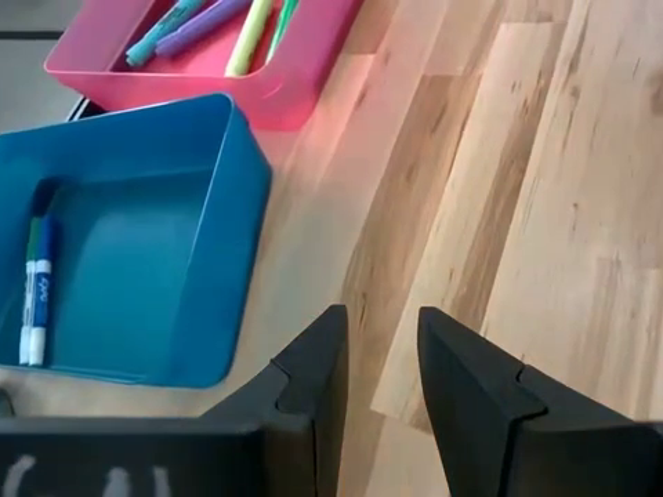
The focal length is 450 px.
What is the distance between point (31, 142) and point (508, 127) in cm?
37.2

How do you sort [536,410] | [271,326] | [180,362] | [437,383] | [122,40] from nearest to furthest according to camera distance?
[536,410], [437,383], [180,362], [271,326], [122,40]

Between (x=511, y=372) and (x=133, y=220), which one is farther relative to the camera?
(x=133, y=220)

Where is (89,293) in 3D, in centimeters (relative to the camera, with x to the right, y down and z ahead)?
(-18.9, 3.5, 35.5)

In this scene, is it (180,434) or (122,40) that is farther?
(122,40)

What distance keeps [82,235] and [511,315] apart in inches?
13.67

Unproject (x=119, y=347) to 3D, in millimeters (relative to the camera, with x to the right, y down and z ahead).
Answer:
(-150, 70, 322)

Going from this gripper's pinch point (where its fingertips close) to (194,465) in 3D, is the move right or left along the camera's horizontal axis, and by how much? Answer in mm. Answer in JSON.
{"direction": "left", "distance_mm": 25}

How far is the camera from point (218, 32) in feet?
1.437

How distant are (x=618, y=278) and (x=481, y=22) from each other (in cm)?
21.1

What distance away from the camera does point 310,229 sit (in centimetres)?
30.3

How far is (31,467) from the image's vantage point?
36 millimetres

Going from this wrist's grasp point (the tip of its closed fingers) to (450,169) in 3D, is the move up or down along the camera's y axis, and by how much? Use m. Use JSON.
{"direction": "up", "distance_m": 0.071}

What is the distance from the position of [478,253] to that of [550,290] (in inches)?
1.69

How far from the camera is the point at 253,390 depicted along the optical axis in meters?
0.065

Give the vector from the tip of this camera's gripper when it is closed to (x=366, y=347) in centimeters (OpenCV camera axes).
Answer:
(0.6, 3.6, 14.5)

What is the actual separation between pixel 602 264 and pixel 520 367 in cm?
18.6

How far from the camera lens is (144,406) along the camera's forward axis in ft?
0.969

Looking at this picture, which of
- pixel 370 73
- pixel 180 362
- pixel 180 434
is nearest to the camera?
pixel 180 434

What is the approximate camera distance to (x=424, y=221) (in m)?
0.273

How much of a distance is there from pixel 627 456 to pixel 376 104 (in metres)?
0.314

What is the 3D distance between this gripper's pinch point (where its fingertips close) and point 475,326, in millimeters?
143

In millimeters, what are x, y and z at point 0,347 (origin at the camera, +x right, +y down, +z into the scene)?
(-265, 79, 364)

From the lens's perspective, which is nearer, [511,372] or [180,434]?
[180,434]

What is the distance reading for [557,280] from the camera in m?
0.229

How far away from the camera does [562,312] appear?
22.2cm

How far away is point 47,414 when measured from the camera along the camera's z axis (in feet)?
1.064
